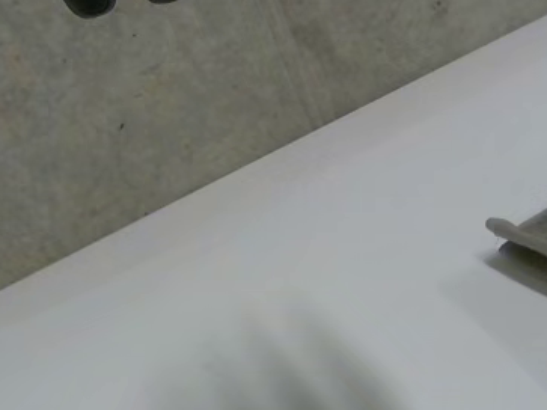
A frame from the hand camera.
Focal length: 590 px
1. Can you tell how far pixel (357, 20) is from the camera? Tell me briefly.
Close to 70.7 cm.
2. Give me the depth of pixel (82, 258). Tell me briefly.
Roughly 62.8 cm from the viewpoint.
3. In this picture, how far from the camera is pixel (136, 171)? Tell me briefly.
Close to 66.6 cm.
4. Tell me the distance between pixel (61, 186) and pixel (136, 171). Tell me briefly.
approx 7.7 cm
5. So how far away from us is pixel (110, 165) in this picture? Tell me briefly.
About 65.7 cm from the camera.
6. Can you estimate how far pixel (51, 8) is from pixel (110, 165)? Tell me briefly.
Straight line: 16.9 cm.
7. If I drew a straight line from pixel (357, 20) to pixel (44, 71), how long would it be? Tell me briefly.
approx 35.7 cm
